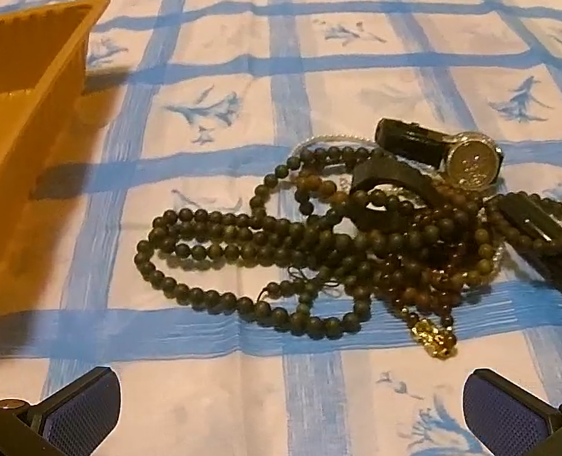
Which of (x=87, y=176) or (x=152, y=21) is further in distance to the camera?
(x=152, y=21)

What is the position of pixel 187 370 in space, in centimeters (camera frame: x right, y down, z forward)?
(-4.0, 6.1, 22.0)

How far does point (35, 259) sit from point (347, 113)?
21.5 cm

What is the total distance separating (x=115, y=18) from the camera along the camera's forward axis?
0.488 metres

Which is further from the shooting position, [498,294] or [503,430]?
[498,294]

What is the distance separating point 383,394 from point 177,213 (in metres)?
0.140

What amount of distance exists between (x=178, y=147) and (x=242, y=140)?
4.1 cm

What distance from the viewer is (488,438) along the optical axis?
0.112 metres

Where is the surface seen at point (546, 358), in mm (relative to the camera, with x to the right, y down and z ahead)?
(116, 57, 207)

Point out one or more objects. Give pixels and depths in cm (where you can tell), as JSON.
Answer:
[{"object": "black band", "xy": [561, 252]}, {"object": "wristwatch", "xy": [462, 157], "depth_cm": 27.9}, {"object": "small gold charm", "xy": [436, 341], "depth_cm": 22.0}]

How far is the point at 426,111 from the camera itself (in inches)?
13.58

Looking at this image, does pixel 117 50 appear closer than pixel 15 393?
No

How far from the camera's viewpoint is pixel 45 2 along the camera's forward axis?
0.552 metres

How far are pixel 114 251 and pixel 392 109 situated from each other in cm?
20.2

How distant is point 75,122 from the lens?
0.360 meters

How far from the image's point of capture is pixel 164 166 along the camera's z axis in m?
0.317

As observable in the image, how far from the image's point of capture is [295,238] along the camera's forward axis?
0.835 feet

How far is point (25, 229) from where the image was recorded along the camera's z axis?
0.937 ft
